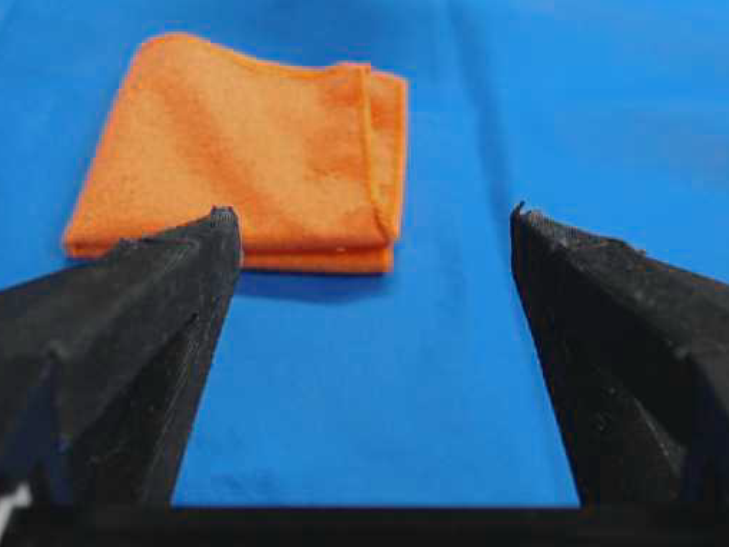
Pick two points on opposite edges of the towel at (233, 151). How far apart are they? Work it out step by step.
Real size ≈ 15.0 cm
Opposite edges: (99, 143), (404, 163)
Size in the image = √((404 - 99)² + (163 - 143)²) = 306 px
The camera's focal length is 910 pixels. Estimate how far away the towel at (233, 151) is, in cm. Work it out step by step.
Depth = focal length · real size / size in the image = 910 · 15.0 / 306 = 44.6 cm
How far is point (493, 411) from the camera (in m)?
0.364
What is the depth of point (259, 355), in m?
0.377
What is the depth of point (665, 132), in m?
0.510
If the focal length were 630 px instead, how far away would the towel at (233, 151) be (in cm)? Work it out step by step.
Depth = focal length · real size / size in the image = 630 · 15.0 / 306 = 30.9 cm
